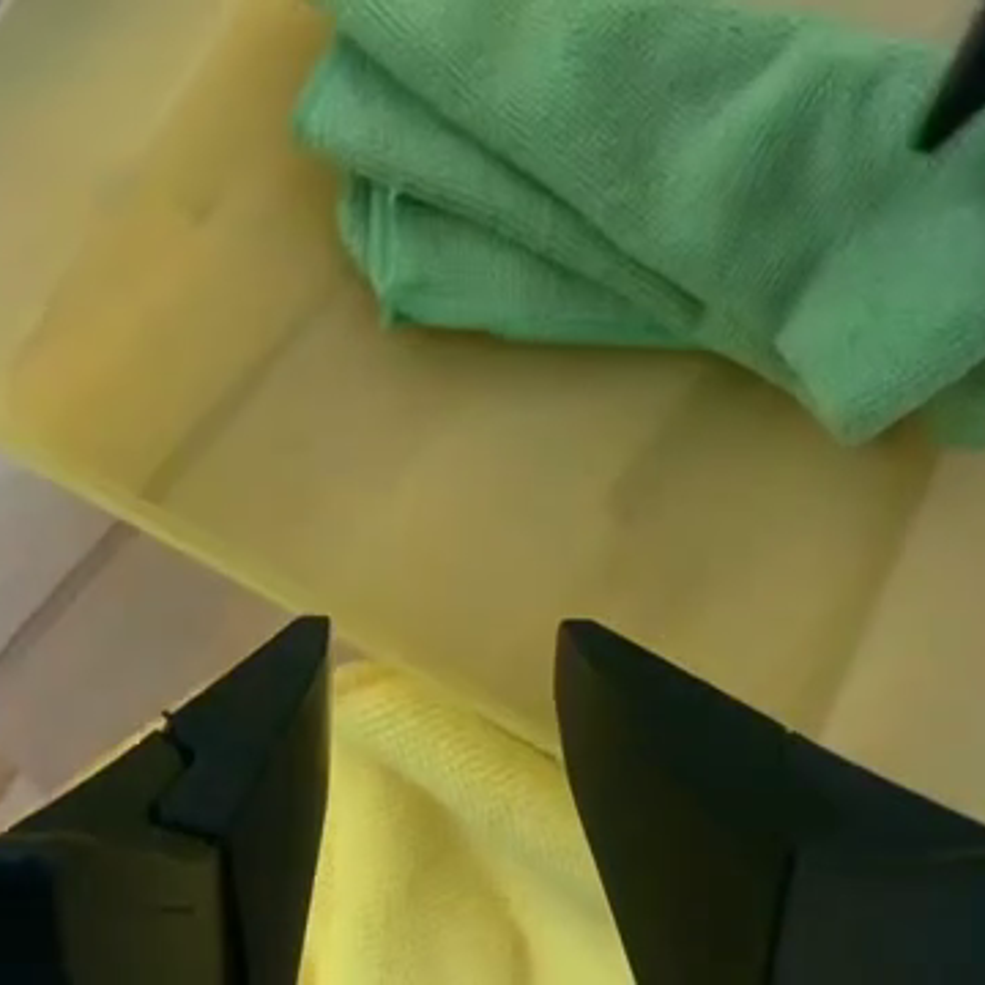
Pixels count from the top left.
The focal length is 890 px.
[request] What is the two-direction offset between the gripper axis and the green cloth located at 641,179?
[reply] Right by 2.2 inches, up by 2.2 inches
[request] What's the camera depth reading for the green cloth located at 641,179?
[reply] 8.2 inches
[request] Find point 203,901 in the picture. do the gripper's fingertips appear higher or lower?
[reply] Higher
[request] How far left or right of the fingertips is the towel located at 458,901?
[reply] Right by 0.4 inches
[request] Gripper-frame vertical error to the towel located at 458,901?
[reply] Down by 3.5 inches
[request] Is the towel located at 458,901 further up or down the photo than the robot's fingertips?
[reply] Down
